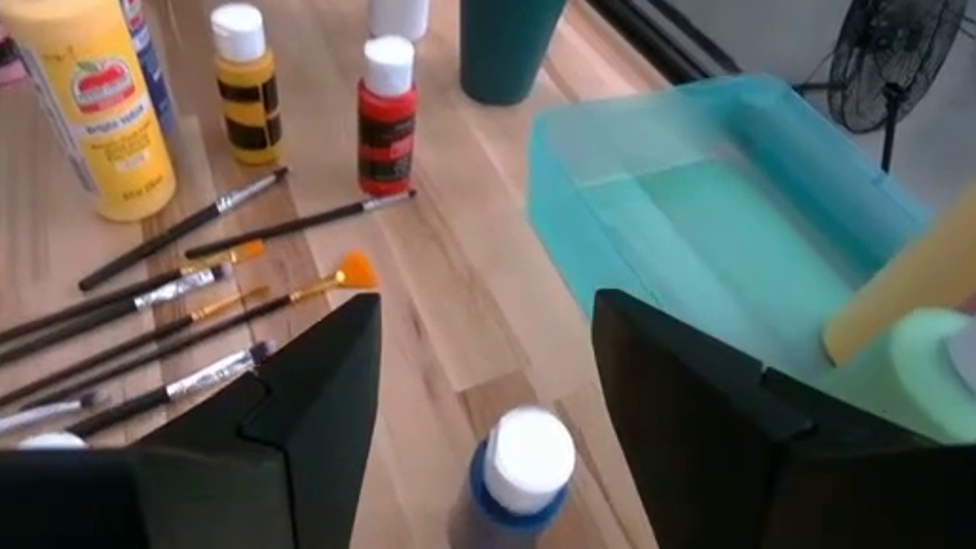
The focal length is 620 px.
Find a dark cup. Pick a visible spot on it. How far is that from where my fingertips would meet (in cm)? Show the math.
Where the fingertips would meet: pixel (499, 312), depth ≈ 10.9 cm
Dark cup: pixel (507, 12), depth ≈ 39.5 cm
Forward = object depth − fingertip depth = 39.5 − 10.9 = 28.6 cm
Right of the fingertips ≈ 3.3 cm
Down from the fingertips ≈ -14.4 cm
Distance = √(forward² + right² + down²) = √(28.6² + 3.3² + (-14.4)²) = 32.2 cm
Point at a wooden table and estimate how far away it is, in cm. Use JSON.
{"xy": [447, 293], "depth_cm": 34.6}
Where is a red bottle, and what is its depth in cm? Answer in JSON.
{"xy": [386, 118], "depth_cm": 34.3}
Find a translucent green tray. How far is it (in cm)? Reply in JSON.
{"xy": [713, 227], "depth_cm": 40.0}
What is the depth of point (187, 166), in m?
0.39
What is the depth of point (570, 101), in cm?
47.6
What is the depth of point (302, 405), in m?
0.07
